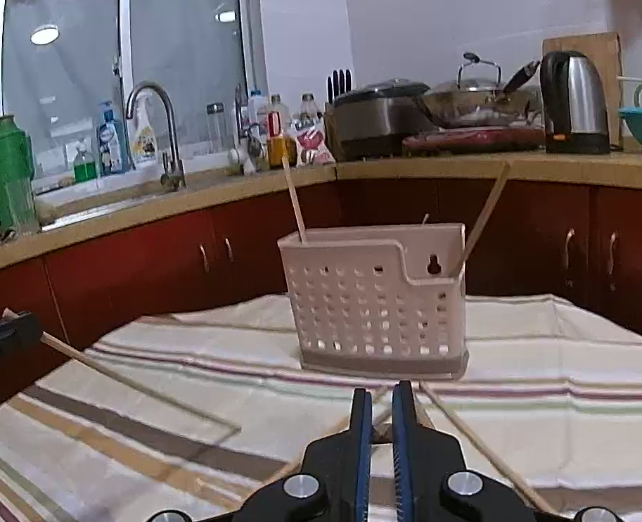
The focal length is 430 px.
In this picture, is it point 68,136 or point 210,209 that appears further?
point 68,136

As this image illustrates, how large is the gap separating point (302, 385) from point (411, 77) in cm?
147.7

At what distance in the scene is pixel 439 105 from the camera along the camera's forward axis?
3.495ft

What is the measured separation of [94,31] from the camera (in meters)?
1.395

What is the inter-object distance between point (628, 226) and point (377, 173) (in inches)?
24.28

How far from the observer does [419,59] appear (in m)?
1.524

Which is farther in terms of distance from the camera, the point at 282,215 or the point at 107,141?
the point at 107,141

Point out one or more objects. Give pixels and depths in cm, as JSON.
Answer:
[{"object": "stiff chopstick", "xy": [137, 385], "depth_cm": 49.5}]

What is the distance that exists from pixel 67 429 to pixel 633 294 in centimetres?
84.2

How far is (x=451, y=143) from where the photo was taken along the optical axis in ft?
3.196

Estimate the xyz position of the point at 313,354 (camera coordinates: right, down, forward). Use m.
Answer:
(-0.010, 0.104, 0.474)

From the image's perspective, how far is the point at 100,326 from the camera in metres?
0.879

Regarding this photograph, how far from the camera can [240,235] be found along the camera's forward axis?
3.465 ft

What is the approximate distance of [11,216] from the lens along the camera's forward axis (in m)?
0.899

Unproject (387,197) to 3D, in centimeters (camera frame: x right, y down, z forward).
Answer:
(16.0, -15.7, 104.6)

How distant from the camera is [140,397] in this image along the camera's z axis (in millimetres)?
469

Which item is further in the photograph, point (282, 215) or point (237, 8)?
point (237, 8)

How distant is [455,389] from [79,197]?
1375 mm
